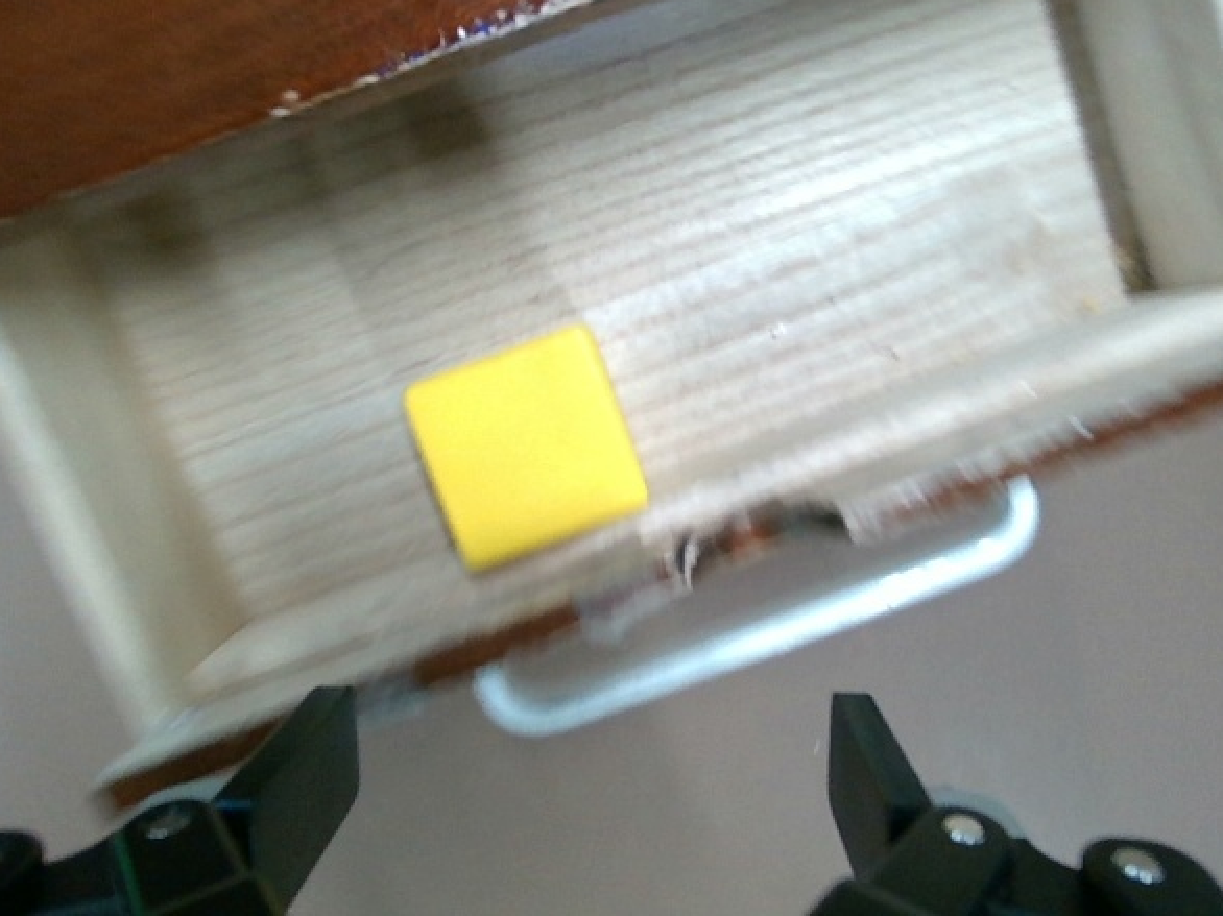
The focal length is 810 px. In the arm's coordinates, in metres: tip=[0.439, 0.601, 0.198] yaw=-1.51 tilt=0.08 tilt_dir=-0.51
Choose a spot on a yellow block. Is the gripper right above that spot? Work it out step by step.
Yellow block: at (520, 435)
Spot straight below the gripper: (604, 610)
Gap right in the picture ≈ -0.020 m
Gap up in the picture ≈ 0.053 m
Picture right, in the arm's axes = (cos(yaw), sin(yaw)) = (cos(-1.51), sin(-1.51)) = (0.061, -0.998)
Picture up, in the arm's axes = (-sin(yaw), cos(yaw)) = (0.998, 0.061)
Move = gap right × picture right + gap up × picture up = -0.020 × (0.061, -0.998) + 0.053 × (0.998, 0.061) = (0.052, 0.023) m
Target = tip + move = (0.439, 0.601) + (0.052, 0.023) = (0.491, 0.624) m
Length of the move = √(0.052² + 0.023²) = 0.057 m
Lined up (within 0.02 m)? 0.057 ≥ 0.02, so no
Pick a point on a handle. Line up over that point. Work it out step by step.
Handle: at (558, 687)
Spot straight below the gripper: (604, 610)
Gap right in the picture ≈ -0.014 m
Gap up in the picture ≈ -0.023 m
Picture right, in the arm's axes = (cos(yaw), sin(yaw)) = (cos(-1.51), sin(-1.51)) = (0.061, -0.998)
Picture up, in the arm's axes = (-sin(yaw), cos(yaw)) = (0.998, 0.061)
Move = gap right × picture right + gap up × picture up = -0.014 × (0.061, -0.998) + (-0.023) × (0.998, 0.061) = (-0.024, 0.013) m
Target = tip + move = (0.439, 0.601) + (-0.024, 0.013) = (0.415, 0.614) m
Length of the move = √((-0.024)² + 0.013²) = 0.027 m
Lined up before the move (within 0.02 m)? 0.027 ≥ 0.02, so no
